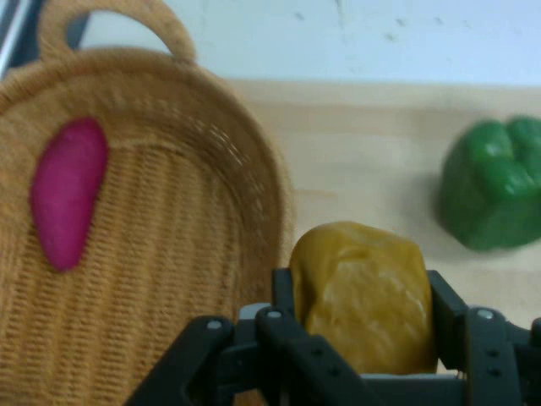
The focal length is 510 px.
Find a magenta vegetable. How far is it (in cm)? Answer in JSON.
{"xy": [68, 193], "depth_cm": 36.0}
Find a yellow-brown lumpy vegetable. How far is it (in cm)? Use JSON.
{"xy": [365, 296], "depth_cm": 15.3}
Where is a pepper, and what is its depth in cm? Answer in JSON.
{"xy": [494, 181], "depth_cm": 28.5}
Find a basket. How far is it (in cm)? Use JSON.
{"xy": [187, 280], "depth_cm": 37.6}
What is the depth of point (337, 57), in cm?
41.0
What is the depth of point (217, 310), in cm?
36.7
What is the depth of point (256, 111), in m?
0.406
